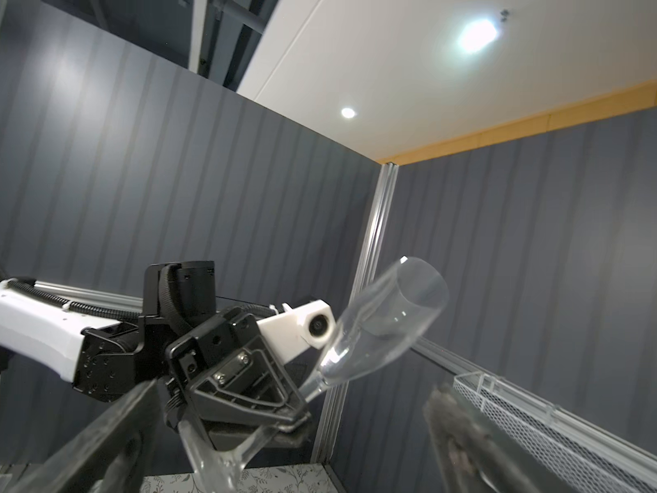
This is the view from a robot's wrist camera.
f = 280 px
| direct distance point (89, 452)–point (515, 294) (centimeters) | 68.2 |
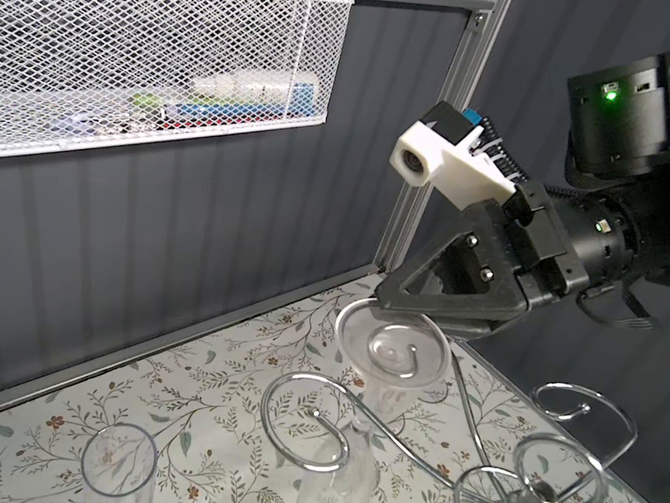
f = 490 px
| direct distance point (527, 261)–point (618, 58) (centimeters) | 51.1 |
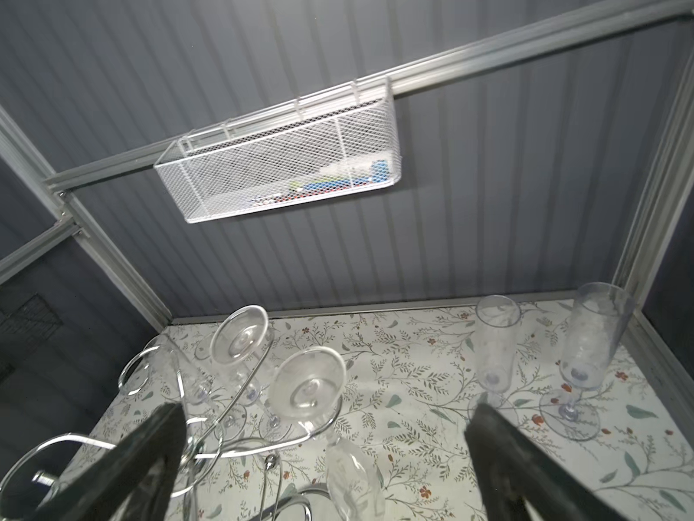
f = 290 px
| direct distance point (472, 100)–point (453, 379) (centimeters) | 44.6 |
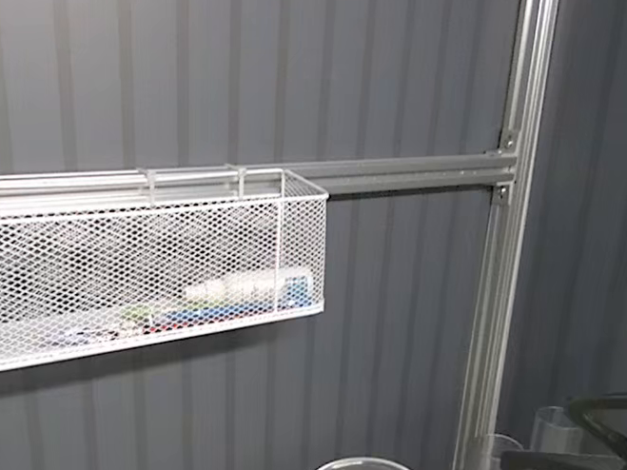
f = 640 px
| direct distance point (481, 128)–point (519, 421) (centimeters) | 39.6 |
